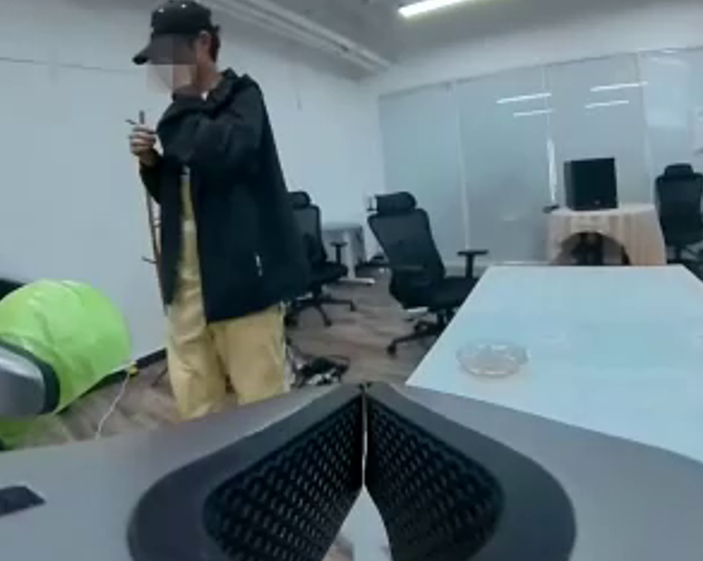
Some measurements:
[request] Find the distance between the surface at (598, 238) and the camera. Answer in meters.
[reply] 3.19
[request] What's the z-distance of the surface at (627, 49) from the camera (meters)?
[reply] 2.71
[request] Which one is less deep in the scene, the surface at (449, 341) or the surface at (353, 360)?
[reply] surface at (449, 341)
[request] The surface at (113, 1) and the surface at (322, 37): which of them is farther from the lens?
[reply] surface at (322, 37)
